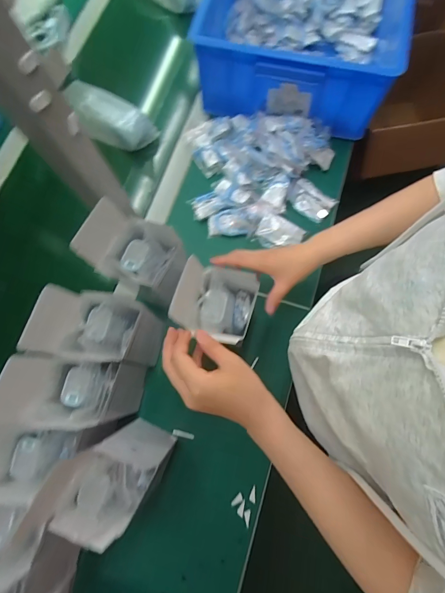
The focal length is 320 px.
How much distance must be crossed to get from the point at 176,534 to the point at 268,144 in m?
0.646

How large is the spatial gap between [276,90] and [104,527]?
672 millimetres

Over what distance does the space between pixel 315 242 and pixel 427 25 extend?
1.432m

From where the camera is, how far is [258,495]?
0.508 metres

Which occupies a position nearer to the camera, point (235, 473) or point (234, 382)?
point (234, 382)

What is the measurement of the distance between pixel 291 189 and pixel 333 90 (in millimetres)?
176

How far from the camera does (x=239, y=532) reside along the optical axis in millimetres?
508

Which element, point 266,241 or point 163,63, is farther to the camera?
point 163,63

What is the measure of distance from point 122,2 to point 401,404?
100.6 cm

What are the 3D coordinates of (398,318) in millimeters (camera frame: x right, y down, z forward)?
(126, 15, 232)

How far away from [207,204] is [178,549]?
549mm

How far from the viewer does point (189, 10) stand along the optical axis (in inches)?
27.17

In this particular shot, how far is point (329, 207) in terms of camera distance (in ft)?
1.942

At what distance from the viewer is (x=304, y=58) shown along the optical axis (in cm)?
47.8

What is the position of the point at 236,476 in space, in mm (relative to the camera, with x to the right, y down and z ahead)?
(22, 275, 519)

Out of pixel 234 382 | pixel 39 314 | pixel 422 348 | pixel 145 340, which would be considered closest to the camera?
pixel 422 348

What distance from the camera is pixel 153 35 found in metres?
0.795

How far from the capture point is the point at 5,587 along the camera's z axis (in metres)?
0.329

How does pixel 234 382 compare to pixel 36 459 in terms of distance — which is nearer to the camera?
pixel 234 382

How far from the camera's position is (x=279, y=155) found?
0.560 meters

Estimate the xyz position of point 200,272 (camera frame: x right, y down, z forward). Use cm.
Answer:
(-2.6, -2.9, 38.0)

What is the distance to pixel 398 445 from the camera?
20.7 centimetres

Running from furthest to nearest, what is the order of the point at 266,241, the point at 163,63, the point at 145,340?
1. the point at 163,63
2. the point at 266,241
3. the point at 145,340
